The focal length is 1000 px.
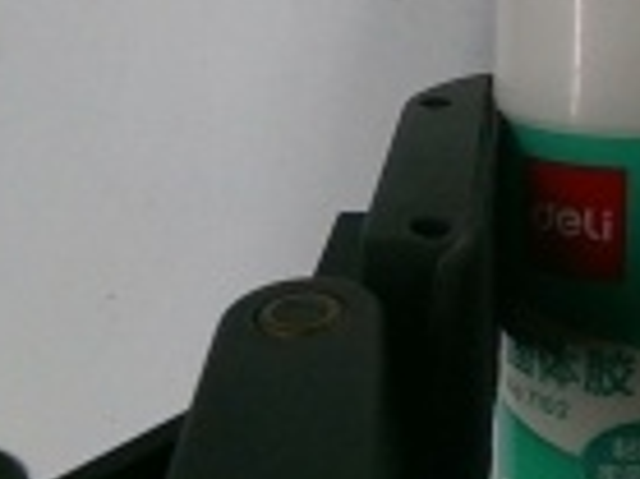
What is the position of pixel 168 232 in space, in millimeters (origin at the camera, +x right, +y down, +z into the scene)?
(-23, -1, 172)

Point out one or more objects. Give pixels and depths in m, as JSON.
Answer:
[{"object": "glue stick", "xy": [628, 200], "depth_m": 0.079}]

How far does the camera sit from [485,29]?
0.444ft

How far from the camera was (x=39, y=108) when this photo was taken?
18.3cm

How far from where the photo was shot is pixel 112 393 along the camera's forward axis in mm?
184

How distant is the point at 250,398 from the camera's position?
0.216ft

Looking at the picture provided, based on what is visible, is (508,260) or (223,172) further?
(223,172)

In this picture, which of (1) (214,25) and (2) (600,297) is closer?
(2) (600,297)

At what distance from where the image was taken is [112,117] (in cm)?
17.5

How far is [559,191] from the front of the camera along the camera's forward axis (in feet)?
0.272

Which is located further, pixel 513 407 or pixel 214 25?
pixel 214 25

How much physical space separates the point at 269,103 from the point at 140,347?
0.049 m

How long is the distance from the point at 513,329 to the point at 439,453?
0.018 metres

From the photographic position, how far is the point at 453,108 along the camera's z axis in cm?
9.4

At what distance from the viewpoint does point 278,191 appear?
0.159m

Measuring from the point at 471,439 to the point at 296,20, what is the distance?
0.302 feet

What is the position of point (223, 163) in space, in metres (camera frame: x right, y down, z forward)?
(-0.014, -0.012, 0.164)
